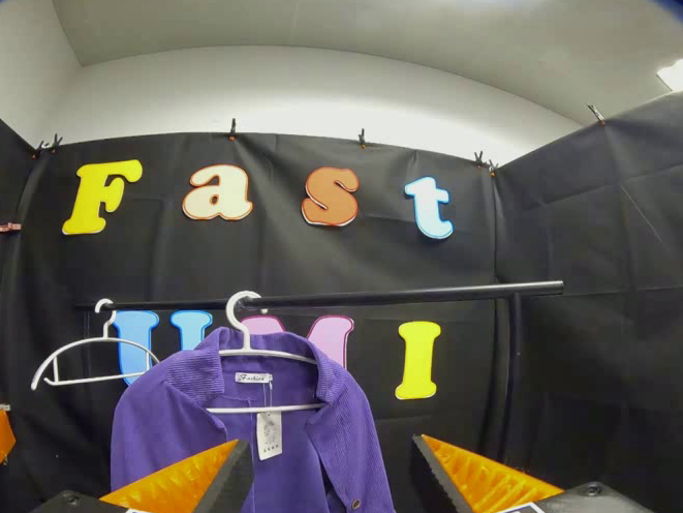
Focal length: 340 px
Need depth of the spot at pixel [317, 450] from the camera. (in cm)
about 43.1 centimeters

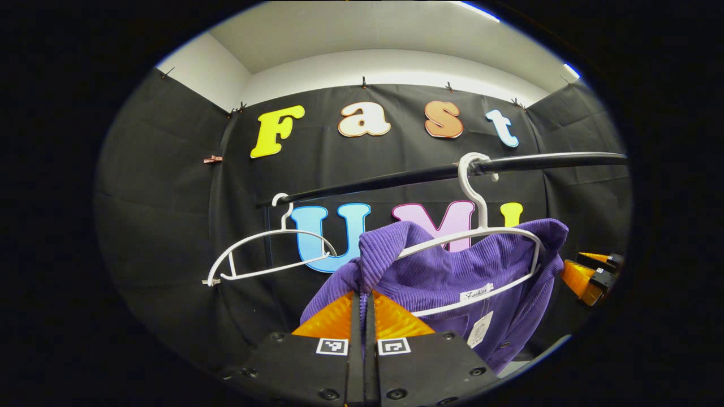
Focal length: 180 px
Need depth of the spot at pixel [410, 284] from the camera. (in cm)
about 16.8 centimeters

